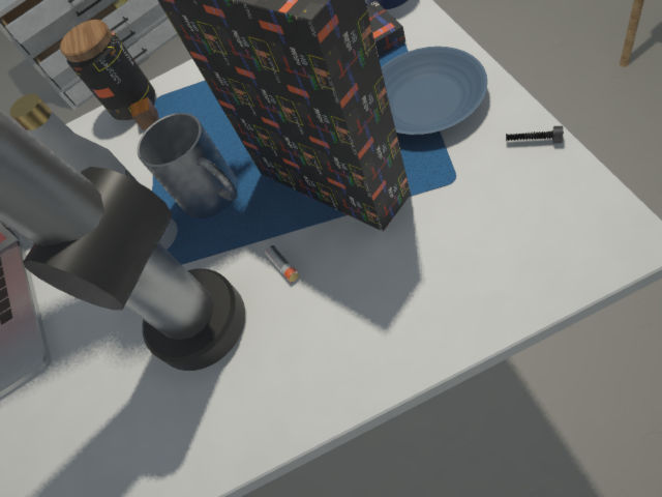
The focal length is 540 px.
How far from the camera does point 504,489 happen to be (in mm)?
1276

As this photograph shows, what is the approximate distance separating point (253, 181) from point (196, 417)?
298 millimetres

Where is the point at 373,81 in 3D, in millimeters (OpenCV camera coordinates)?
(37, -144, 465)

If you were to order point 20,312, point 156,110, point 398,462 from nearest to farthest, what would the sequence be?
1. point 20,312
2. point 156,110
3. point 398,462

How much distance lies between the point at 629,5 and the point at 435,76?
5.595 ft

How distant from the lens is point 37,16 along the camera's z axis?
213.5 centimetres

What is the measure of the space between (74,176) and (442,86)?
0.461 meters

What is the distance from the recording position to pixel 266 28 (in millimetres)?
416

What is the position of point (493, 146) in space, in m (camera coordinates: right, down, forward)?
(0.188, -0.118, 0.623)

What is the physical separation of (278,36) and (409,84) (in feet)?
1.067

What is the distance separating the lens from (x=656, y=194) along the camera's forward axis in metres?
1.556

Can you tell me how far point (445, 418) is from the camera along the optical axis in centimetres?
139.3

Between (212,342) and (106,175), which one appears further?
(212,342)

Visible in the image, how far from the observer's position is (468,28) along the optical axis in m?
2.119

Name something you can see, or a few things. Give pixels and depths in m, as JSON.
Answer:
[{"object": "jar", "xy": [106, 67], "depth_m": 0.746}, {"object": "battery", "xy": [281, 263], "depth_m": 0.600}, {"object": "block", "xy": [144, 113], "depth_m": 0.785}, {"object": "mug", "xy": [190, 168], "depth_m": 0.611}]

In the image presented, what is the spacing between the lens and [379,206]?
0.568 meters

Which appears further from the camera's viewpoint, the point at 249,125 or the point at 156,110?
the point at 156,110

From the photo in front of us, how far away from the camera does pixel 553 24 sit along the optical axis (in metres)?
2.008
